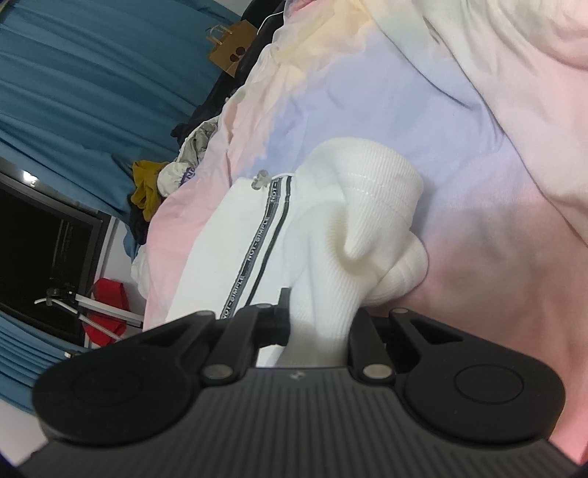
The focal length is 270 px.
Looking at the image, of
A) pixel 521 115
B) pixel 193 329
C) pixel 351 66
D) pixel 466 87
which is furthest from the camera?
pixel 351 66

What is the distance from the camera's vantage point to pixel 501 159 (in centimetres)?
11.1

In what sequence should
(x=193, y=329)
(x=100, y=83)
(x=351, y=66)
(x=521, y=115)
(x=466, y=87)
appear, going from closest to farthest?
(x=193, y=329) → (x=521, y=115) → (x=466, y=87) → (x=351, y=66) → (x=100, y=83)

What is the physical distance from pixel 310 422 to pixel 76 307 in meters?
1.441

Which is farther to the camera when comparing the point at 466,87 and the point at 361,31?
the point at 361,31

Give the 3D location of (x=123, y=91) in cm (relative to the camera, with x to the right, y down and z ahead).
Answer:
(-89.1, -70.9, 104.0)

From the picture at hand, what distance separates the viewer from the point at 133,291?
51.51 inches

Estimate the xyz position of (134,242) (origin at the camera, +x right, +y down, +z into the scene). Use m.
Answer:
(-0.752, 0.043, 1.089)

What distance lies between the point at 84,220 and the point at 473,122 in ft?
5.721

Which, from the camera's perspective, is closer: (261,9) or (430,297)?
(430,297)

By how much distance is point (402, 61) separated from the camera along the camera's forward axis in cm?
18.1

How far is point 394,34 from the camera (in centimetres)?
18.7

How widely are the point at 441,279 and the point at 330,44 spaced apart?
10.45 inches

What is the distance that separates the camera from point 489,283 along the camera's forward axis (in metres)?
0.105

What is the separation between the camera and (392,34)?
0.618 ft

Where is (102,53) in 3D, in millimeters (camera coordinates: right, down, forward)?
(-1017, -917, 909)

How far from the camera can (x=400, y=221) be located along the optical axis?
105mm

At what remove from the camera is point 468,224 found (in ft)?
0.393

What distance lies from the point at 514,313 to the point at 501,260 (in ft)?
0.083

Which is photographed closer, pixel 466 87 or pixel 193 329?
pixel 193 329

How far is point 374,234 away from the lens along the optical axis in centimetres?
10.1

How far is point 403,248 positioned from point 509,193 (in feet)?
0.208

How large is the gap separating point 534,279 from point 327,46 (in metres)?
0.288
